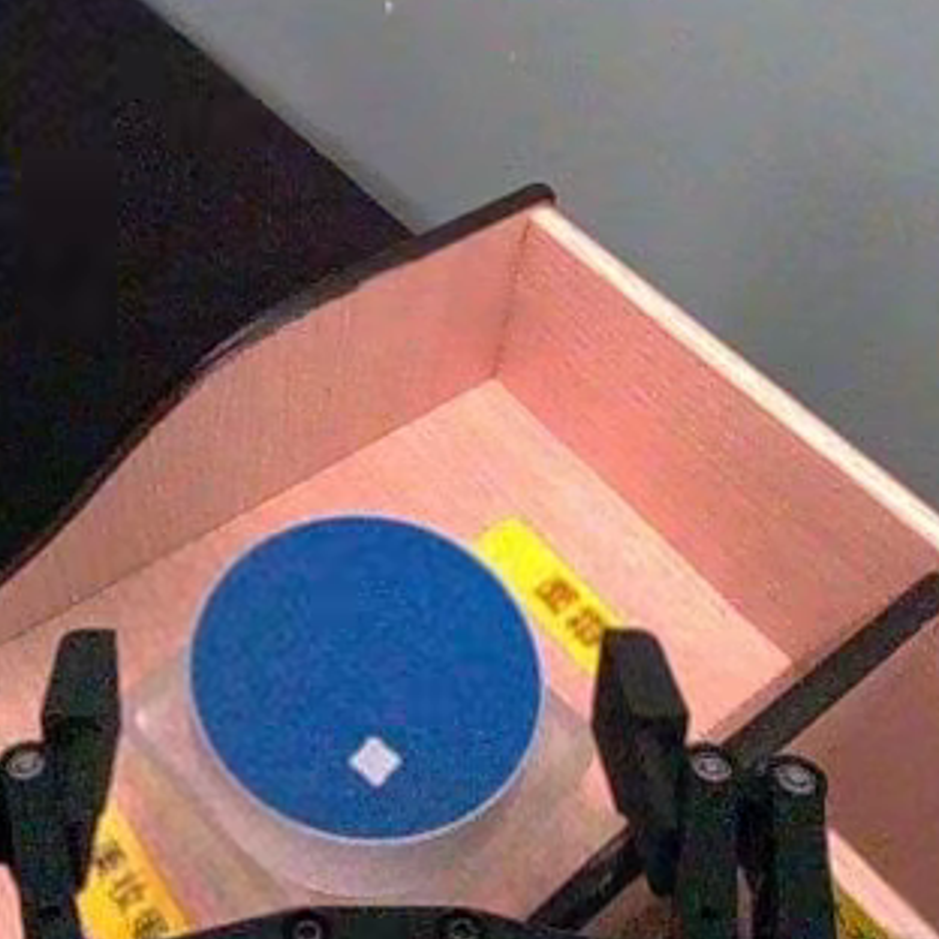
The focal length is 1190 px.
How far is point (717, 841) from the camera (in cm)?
12.8
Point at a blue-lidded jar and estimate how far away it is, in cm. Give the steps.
Location: (362, 675)
Edge pixels: (263, 542), (467, 814)
Size in pixels = √((467 - 263)² + (814 - 542)²) = 340 px
Real size ≈ 5.0 cm
Depth = focal length · real size / size in pixels = 1190 · 5.0 / 340 = 17.5 cm
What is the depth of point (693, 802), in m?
0.133
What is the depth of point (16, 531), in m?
0.358
